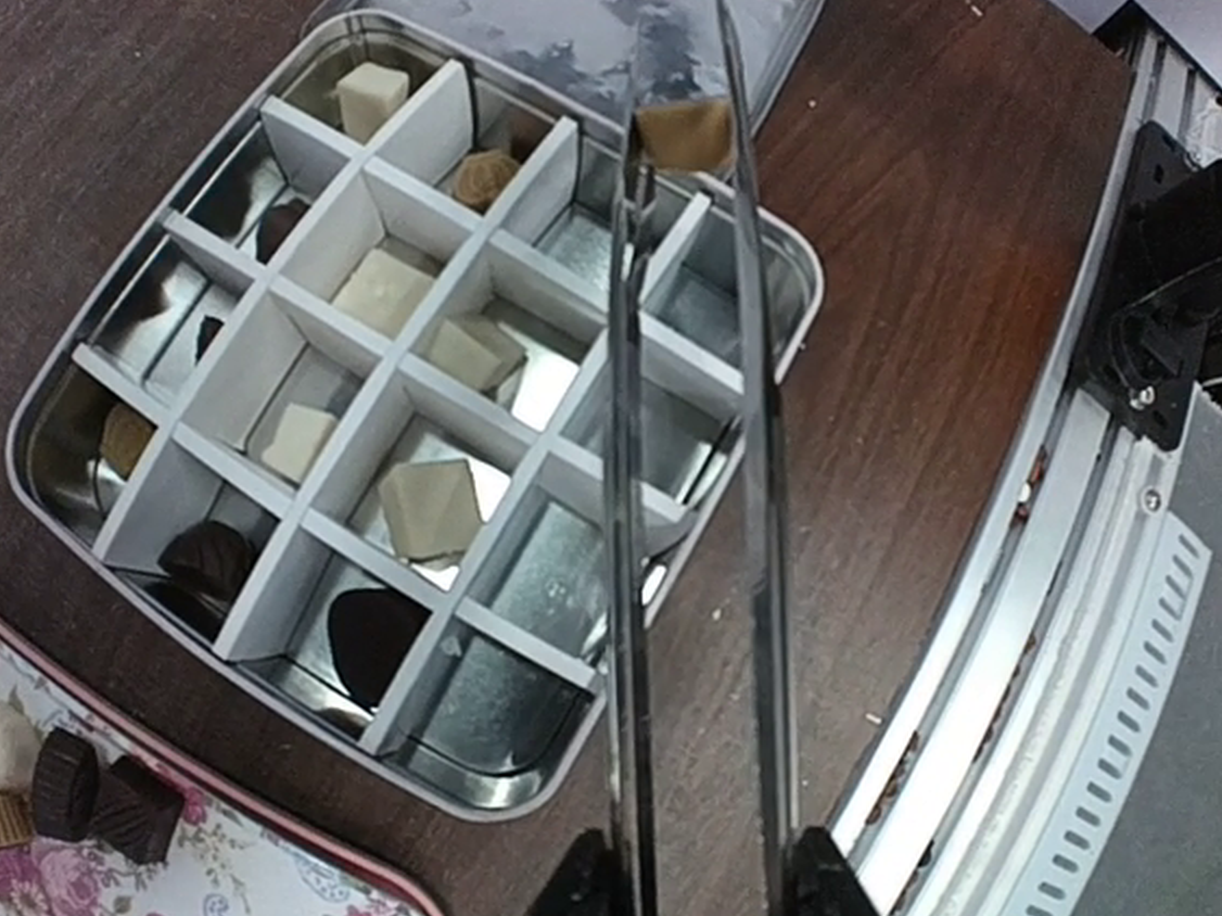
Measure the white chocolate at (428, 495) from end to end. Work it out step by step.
Actual span ≈ 2.7 cm
Endpoints: (425, 462), (435, 557)
Apparent span = √((435 − 425)² + (557 − 462)²) = 96 px
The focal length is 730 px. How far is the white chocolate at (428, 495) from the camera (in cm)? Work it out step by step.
Distance = focal length × actual span / apparent span = 730 × 2.7 / 96 = 20.5 cm
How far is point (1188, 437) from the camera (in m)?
0.299
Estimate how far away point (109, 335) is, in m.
0.166
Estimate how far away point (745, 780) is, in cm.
22.9
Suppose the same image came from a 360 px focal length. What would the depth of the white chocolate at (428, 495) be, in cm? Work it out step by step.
Distance = focal length × actual span / apparent span = 360 × 2.7 / 96 = 10.1 cm
